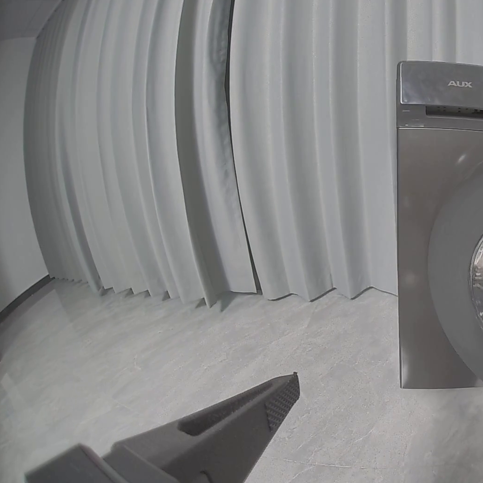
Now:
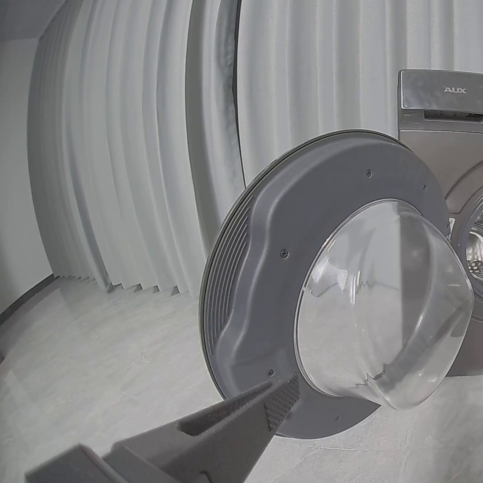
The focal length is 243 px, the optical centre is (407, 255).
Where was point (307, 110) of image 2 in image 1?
[302, 109]
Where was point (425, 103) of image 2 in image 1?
[426, 97]
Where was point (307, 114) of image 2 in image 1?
[302, 113]
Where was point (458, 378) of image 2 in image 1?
[459, 390]
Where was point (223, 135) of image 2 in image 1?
[215, 133]
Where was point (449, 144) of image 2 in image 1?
[453, 143]
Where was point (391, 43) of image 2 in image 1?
[390, 38]
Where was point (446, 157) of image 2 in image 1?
[449, 158]
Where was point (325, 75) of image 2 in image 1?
[321, 70]
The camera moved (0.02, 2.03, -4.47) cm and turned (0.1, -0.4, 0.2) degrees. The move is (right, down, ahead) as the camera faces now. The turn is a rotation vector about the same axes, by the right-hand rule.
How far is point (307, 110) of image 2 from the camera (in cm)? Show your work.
In image 1: (302, 109)
Lens distortion: too large to triangulate
Depth ≈ 87.8 cm
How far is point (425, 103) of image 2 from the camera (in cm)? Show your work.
In image 1: (426, 97)
Lens distortion: too large to triangulate
Depth ≈ 41.5 cm
